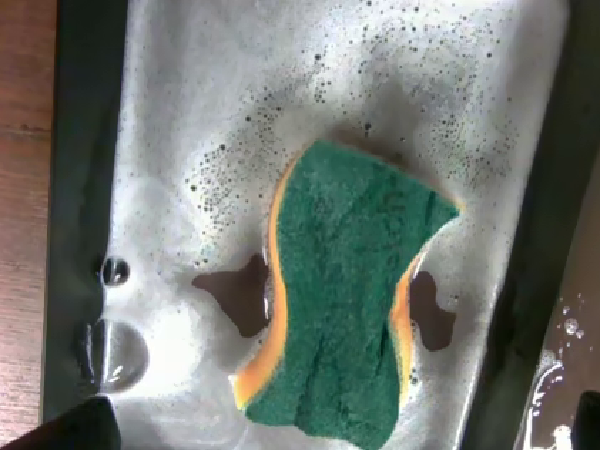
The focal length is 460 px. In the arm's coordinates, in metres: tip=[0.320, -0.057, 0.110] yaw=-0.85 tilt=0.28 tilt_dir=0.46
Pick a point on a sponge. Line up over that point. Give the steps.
Sponge: pixel (341, 291)
Where the gripper would land: (330, 308)
Offset right in the image ≈ 0.004 m
Offset up in the image ≈ 0.006 m
Image right, in the arm's axes = (cos(yaw), sin(yaw)) = (cos(-0.85), sin(-0.85)) = (0.660, -0.751)
Image up, in the arm's axes = (-sin(yaw), cos(yaw)) = (0.751, 0.660)
Move = offset right · image right + offset up · image up = 0.004 · (0.660, -0.751) + 0.006 · (0.751, 0.660) = (0.007, 0.001) m
New position = tip + move = (0.320, -0.057) + (0.007, 0.001) = (0.327, -0.056) m
Distance to move = √(0.007² + 0.001²) = 0.007 m
Lined up before moving (within 0.02 m)? 0.007 < 0.02, so yes
